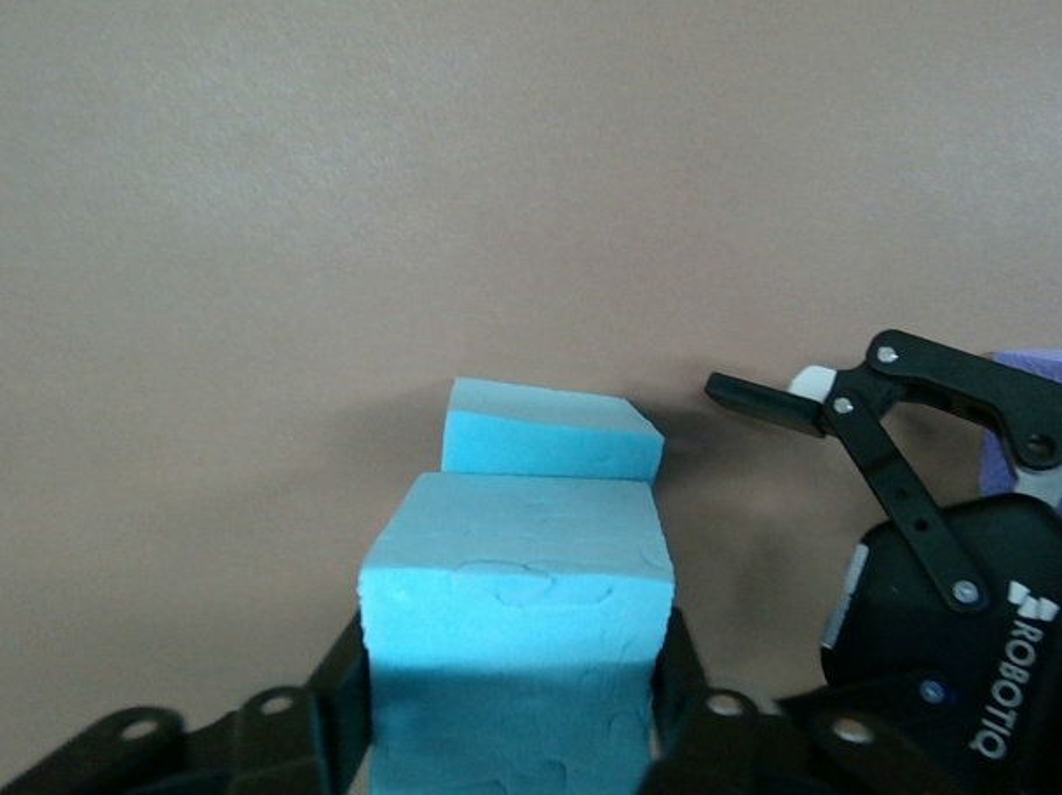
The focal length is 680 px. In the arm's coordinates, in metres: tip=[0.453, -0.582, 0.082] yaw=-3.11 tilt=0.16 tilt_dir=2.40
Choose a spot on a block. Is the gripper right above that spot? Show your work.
Block: at (506, 429)
Going straight down, the gripper lands at: (521, 639)
Error right in the image ≈ -0.001 m
Error up in the image ≈ 0.046 m
Image right, in the arm's axes = (cos(yaw), sin(yaw)) = (cos(-3.11), sin(-3.11)) = (-1.000, -0.032)
Image up, in the arm's axes = (-sin(yaw), cos(yaw)) = (0.032, -1.000)
Move = error right × image right + error up × image up = -0.001 × (-1.000, -0.032) + 0.046 × (0.032, -1.000) = (0.002, -0.046) m
Target = tip + move = (0.453, -0.582) + (0.002, -0.046) = (0.455, -0.628) m
Distance to move = √(0.002² + (-0.046)²) = 0.046 m
Lined up (within 0.02 m)? 0.046 ≥ 0.02, so no
